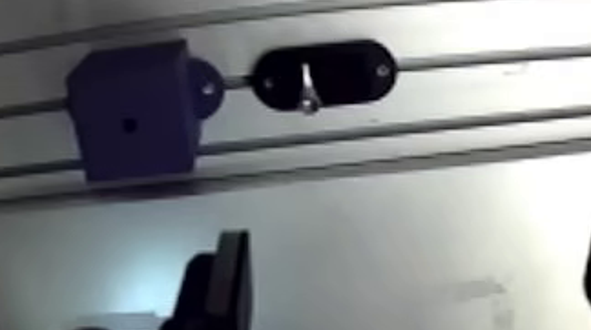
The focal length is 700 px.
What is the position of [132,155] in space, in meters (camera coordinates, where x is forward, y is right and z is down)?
(0.457, -0.108, -0.006)

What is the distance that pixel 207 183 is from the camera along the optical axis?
0.540 meters

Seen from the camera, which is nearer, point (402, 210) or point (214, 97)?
point (214, 97)

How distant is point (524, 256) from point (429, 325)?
0.333 feet

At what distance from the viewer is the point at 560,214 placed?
55.1 centimetres

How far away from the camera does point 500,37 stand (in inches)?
19.83

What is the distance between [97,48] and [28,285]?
21.4 centimetres

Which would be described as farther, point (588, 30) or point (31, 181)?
point (31, 181)

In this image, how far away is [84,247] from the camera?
0.547 metres

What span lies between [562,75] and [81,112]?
358mm

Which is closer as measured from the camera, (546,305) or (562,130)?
(562,130)

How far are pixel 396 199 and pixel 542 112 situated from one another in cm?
13.7

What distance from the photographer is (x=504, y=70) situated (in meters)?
0.514

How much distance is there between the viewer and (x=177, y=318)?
0.425 feet

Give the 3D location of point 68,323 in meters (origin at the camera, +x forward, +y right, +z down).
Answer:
(0.575, -0.197, 0.138)

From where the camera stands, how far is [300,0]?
19.31 inches

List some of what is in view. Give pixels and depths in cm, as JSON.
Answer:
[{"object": "black oval holder", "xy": [325, 75], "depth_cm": 49.7}, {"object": "blue block", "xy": [135, 115], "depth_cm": 44.6}]

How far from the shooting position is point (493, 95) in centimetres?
52.2
